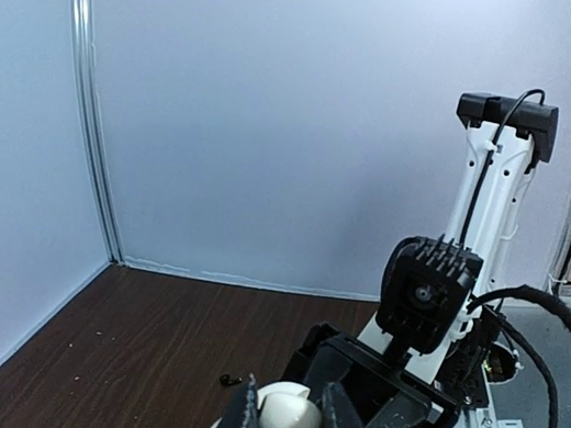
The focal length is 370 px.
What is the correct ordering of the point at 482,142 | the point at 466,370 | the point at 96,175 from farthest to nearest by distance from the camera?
the point at 96,175, the point at 482,142, the point at 466,370

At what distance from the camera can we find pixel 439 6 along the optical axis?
50.5 centimetres

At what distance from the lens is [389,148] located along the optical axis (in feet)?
2.04

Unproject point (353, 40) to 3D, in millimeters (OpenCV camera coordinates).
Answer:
(113, -290, 565)

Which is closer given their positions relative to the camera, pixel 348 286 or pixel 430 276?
pixel 430 276

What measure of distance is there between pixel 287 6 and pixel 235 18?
9.7 cm

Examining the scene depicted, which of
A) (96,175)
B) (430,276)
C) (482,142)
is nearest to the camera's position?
(430,276)

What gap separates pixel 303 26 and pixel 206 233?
0.46m

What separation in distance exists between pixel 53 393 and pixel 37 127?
48.7 centimetres

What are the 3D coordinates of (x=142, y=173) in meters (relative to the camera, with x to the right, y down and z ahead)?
(-0.315, -0.087, 0.769)

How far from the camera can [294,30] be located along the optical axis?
581 mm

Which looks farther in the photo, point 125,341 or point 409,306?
point 125,341

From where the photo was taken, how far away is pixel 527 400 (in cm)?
42.1

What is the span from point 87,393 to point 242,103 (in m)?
0.56

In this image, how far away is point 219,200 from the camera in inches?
29.32

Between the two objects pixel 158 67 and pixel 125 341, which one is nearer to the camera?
pixel 125 341

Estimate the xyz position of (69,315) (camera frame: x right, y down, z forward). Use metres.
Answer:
(-0.429, 0.203, 0.634)

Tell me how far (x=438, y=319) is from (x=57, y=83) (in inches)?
30.95

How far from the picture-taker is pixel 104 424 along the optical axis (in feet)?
1.38

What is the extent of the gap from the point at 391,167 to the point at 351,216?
0.12 m

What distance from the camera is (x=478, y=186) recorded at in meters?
0.29

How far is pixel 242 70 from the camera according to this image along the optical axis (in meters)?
0.63

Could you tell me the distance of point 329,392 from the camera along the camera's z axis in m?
0.08
